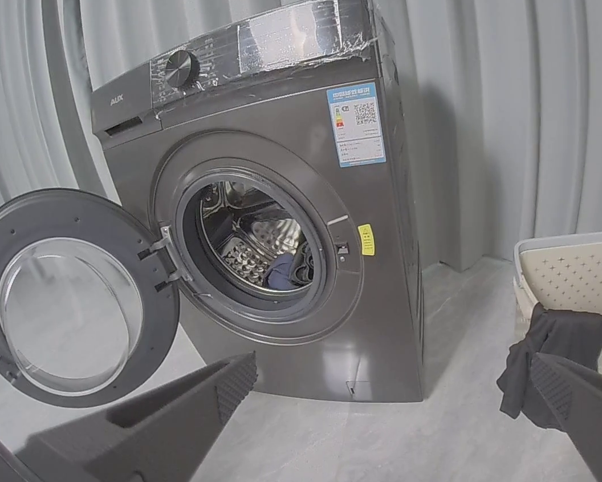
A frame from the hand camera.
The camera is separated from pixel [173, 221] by 24 inches.
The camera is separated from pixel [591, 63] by 22 inches.
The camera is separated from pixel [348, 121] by 15 inches.
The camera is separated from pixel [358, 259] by 20 inches.
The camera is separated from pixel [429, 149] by 36 inches.
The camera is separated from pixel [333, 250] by 20 inches.
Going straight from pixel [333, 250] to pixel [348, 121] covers 9 inches.
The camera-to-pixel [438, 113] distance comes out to 32 inches.
